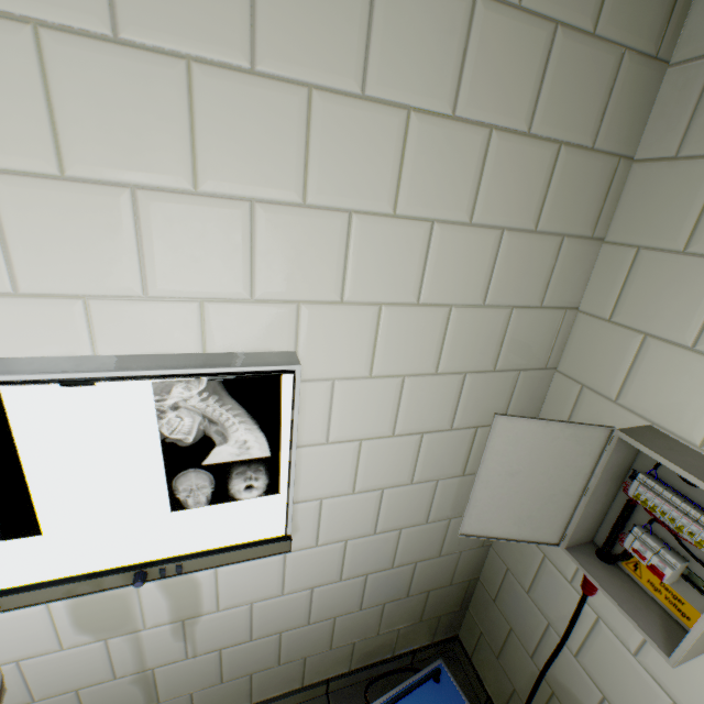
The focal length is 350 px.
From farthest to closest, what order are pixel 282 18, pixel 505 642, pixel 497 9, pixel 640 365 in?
pixel 505 642 → pixel 640 365 → pixel 497 9 → pixel 282 18

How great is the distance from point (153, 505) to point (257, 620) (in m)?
0.87

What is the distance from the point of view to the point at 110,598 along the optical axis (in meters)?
1.19

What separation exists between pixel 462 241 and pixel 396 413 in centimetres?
61

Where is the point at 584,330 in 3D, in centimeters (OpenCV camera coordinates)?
(86, -8, 130)

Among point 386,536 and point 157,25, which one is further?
point 386,536

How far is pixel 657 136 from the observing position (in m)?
1.07

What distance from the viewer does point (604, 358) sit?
1236mm

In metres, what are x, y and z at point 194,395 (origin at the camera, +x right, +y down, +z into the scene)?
(-0.40, 0.11, 0.89)

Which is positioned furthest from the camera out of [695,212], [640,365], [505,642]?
[505,642]

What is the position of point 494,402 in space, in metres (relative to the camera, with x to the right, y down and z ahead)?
(0.56, 0.20, 1.39)

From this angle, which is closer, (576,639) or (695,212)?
(695,212)

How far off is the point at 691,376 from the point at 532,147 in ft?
2.61

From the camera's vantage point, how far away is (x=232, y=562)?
3.73 ft

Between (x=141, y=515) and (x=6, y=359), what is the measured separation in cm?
52

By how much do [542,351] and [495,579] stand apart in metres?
1.22

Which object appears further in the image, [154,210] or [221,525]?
[221,525]

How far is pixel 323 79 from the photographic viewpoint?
79 cm

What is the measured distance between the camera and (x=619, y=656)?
121cm

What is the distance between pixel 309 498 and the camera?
1.29 m

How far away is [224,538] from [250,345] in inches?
24.7

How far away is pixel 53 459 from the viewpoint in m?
0.84

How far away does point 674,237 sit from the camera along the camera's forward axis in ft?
3.39
